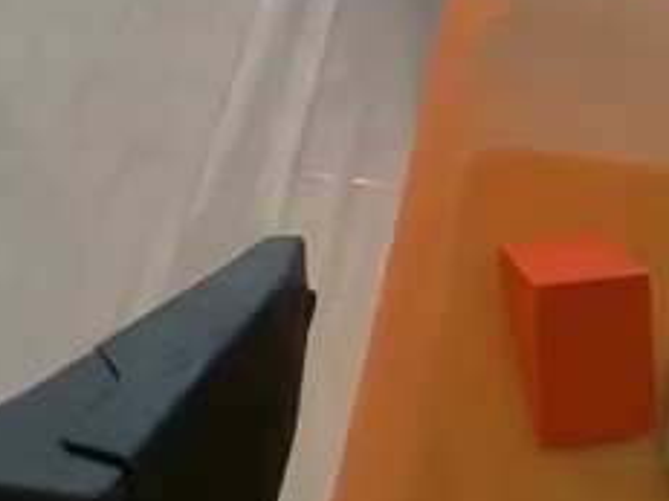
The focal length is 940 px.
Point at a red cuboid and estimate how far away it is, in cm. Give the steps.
Pixel: (583, 337)
Edge pixels: (571, 239), (596, 440)
Span in the image = √((596 − 571)² + (440 − 239)²) = 203 px
Actual span ≈ 5.0 cm
Depth = focal length × actual span / span in the image = 940 × 5.0 / 203 = 23.2 cm
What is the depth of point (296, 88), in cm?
30.0
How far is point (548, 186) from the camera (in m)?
0.278
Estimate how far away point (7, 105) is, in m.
0.293
